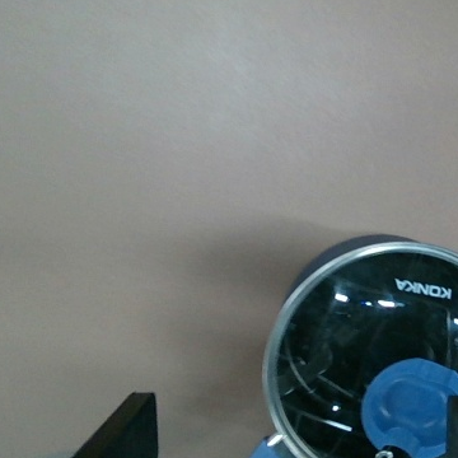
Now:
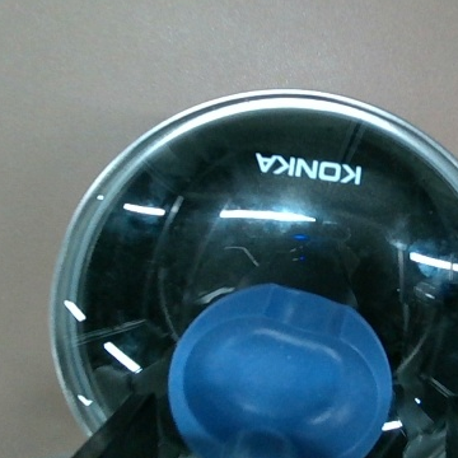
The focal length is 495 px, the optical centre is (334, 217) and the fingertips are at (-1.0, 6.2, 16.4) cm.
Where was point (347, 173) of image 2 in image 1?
[444, 292]
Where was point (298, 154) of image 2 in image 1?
[418, 280]
